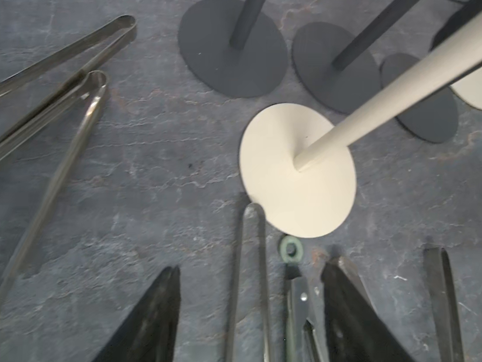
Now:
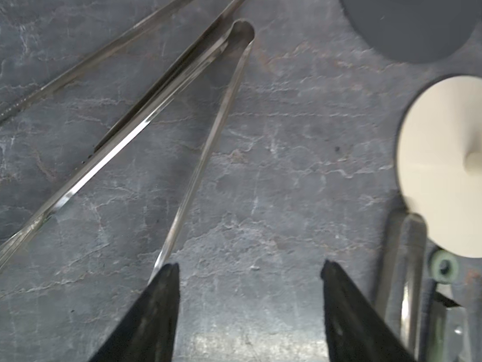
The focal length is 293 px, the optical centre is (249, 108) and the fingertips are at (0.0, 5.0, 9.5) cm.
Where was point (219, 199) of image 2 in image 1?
[80, 220]
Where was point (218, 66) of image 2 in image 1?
[80, 110]
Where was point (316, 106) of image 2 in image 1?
[169, 134]
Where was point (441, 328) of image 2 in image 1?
[290, 301]
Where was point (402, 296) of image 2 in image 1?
[258, 283]
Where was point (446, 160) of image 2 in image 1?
[280, 163]
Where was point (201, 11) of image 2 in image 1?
[67, 72]
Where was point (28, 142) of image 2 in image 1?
out of view
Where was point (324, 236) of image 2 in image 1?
[183, 240]
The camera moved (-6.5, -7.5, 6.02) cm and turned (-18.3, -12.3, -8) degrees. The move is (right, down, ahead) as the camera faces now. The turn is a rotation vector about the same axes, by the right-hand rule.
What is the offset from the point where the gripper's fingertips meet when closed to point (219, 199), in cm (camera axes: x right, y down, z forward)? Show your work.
Match in image 1: (80, 220)
Lens distortion: small
Without the rotation = (80, 220) rotated by (18.3, 12.3, 8) degrees = (156, 99)
Shift in y = 99 - 199 = -100 px
Pixels from centre = 99 - 108 = -9 px
Depth = (focal length * move down - pixels from centre * move ahead) / shift = (293 * (-7.5) - (-9) * 6.02) / (-100) = (-2197.5 - (-54.18)) / (-100) = -2143.32 / (-100) = 21.4 cm
Right of the camera ~ -2.2 cm
Down from the camera ~ 6.3 cm
Offset = (right, down, depth) - fingertips = (-2.2, 6.3, 21.4) - (0.0, 5.0, 9.5) = (-2.2, 1.3, 11.9) cm
Between the fingers? no
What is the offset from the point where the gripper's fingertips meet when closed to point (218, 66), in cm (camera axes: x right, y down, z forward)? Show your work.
Match in image 1: (80, 110)
Lens distortion: small
Without the rotation = (80, 110) rotated by (18.3, 12.3, 8) degrees = (156, -1)
Shift in y = -1 - 66 = -67 px
Pixels from centre = -1 - 108 = -109 px
Depth = (focal length * move down - pixels from centre * move ahead) / shift = (293 * (-7.5) - (-109) * 6.02) / (-67) = (-2197.5 - (-656.18)) / (-67) = -1541.32 / (-67) = 23.0 cm
Right of the camera ~ -2.4 cm
Down from the camera ~ -3.1 cm
Offset = (right, down, depth) - fingertips = (-2.4, -3.1, 23.0) - (0.0, 5.0, 9.5) = (-2.4, -8.1, 13.5) cm
Between the fingers? no
